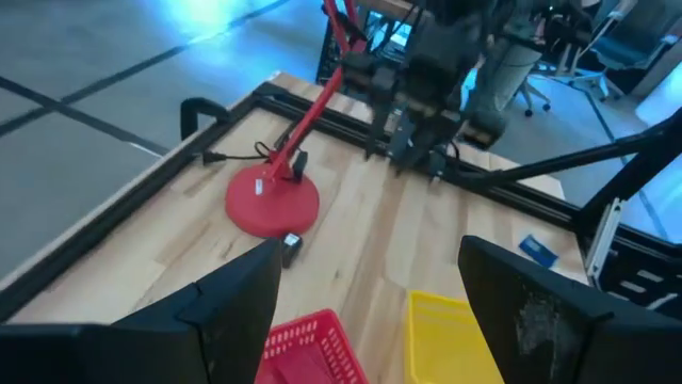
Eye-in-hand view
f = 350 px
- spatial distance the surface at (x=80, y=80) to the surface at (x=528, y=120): 3.66 m
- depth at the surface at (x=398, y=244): 0.57 m
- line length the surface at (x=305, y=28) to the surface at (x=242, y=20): 0.66 m
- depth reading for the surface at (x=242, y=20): 3.49 m
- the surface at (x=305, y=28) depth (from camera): 3.72 m
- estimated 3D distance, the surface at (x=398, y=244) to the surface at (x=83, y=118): 2.11 m
